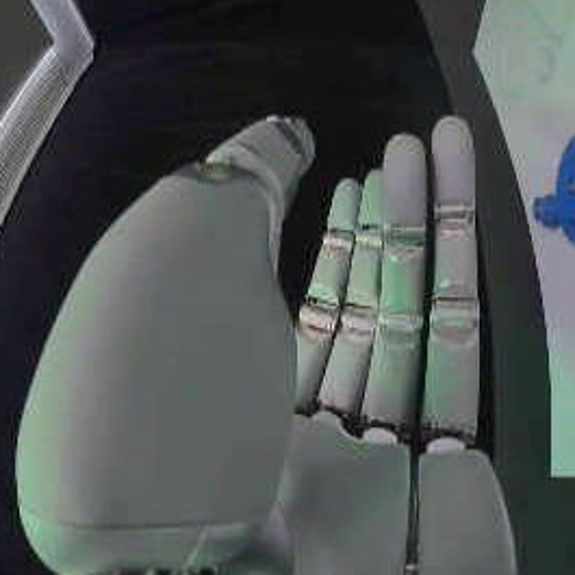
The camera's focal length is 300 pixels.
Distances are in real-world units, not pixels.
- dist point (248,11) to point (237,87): 15 inches
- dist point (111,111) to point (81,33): 22 inches
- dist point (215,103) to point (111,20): 33 inches
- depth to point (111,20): 39 inches
